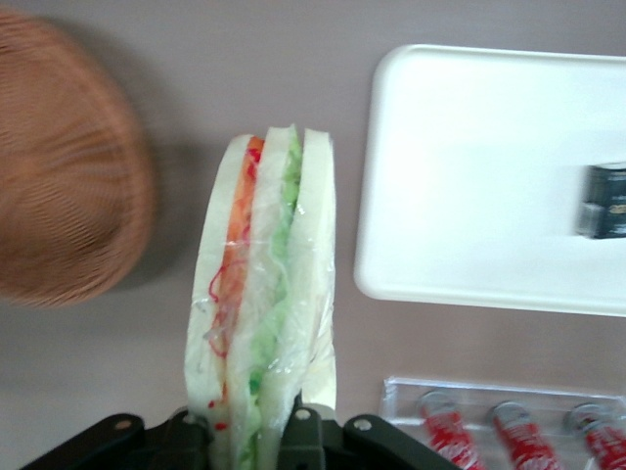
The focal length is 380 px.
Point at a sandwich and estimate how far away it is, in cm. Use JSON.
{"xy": [259, 293], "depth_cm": 12.3}
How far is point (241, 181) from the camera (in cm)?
14.6
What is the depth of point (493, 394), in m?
0.483
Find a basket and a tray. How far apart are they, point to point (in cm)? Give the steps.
Basket: pixel (59, 166), depth ≈ 40.2 cm
Tray: pixel (469, 175), depth ≈ 38.7 cm
Difference across the image ≈ 43.2 cm
Depth difference = 40.2 - 38.7 = 1.5 cm
Straight-line distance = sqrt(difference across the image^2 + depth difference^2) = sqrt(43.2^2 + 1.5^2) = 43.2 cm
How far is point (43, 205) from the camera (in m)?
0.418
